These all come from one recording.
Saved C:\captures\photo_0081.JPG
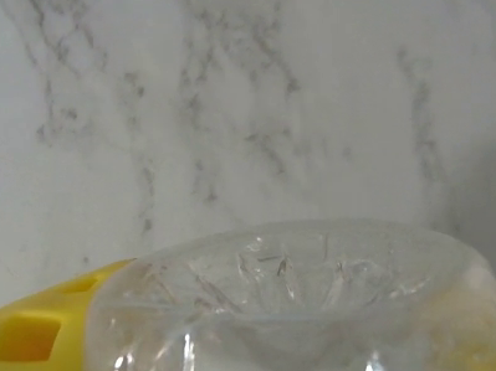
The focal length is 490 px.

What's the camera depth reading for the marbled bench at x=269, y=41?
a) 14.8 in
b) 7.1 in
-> b)
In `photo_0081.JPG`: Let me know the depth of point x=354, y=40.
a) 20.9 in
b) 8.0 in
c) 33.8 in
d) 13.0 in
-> b)
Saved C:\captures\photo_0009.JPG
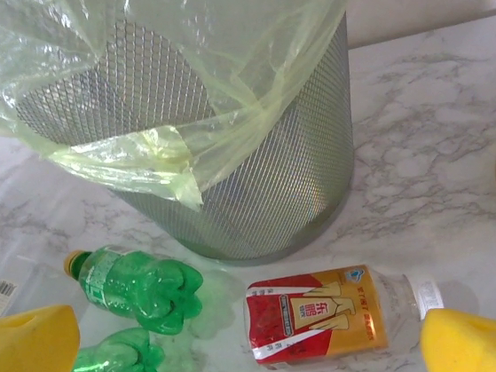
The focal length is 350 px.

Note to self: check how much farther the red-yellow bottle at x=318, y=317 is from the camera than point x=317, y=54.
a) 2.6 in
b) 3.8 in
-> a)
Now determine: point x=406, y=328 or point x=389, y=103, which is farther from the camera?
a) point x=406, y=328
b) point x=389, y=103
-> b)
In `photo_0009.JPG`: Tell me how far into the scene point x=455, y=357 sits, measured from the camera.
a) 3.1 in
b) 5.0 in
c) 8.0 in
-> a)
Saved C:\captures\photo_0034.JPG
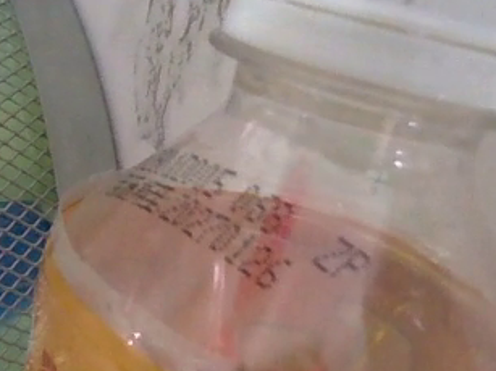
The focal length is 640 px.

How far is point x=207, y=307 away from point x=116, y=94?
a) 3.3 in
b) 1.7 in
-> a)
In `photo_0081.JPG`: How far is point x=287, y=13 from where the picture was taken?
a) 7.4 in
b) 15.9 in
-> a)
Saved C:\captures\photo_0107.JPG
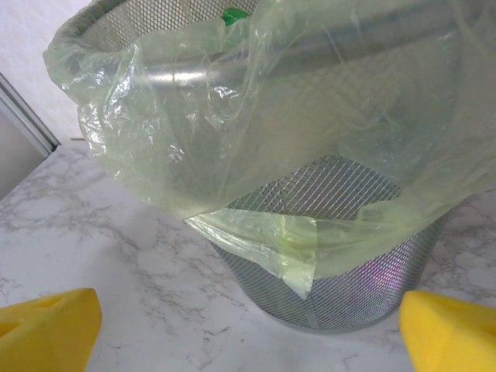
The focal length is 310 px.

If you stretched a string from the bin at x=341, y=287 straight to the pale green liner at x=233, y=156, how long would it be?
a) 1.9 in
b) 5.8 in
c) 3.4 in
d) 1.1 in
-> b)
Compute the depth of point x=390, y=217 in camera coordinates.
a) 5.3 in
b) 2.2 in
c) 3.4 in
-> a)
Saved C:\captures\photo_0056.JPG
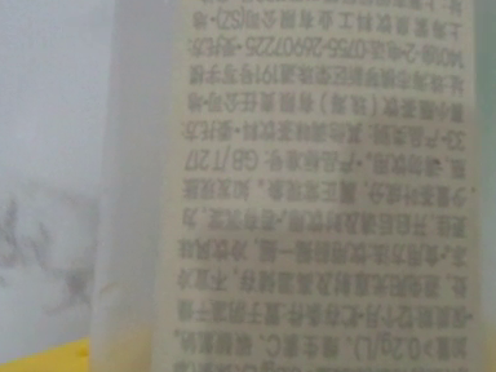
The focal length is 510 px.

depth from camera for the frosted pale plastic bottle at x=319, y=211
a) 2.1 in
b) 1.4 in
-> a)
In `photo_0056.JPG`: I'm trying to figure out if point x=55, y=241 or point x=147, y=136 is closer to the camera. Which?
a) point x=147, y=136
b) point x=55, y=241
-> a)
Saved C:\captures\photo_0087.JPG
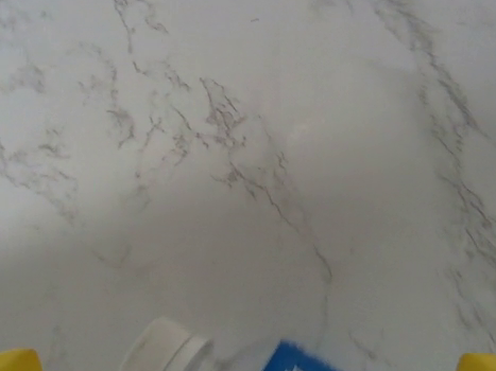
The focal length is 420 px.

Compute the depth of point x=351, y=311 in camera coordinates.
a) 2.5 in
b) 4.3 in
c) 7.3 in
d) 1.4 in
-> c)
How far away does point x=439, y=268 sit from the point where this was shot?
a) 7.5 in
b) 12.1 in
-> a)
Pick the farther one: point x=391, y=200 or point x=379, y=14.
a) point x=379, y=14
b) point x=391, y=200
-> a)
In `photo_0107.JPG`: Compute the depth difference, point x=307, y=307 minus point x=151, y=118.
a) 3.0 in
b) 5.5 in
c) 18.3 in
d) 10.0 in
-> b)
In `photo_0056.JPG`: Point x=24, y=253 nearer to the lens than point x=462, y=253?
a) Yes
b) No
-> b)
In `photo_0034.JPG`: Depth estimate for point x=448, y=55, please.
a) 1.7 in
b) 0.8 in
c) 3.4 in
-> c)
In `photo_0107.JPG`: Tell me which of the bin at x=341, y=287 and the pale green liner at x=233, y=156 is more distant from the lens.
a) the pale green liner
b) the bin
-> b)
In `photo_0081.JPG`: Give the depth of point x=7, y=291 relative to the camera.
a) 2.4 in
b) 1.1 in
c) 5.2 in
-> c)
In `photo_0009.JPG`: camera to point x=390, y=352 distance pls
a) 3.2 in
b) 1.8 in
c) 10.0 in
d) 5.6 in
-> c)
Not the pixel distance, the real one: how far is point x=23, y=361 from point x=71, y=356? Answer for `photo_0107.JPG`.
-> 0.7 in
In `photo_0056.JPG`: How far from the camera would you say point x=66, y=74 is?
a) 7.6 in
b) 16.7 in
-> a)
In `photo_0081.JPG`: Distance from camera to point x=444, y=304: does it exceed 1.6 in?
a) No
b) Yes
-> b)
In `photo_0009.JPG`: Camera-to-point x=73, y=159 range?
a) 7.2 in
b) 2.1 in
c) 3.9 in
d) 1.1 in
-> a)
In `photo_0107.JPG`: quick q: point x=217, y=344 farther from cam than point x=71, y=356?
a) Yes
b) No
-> a)
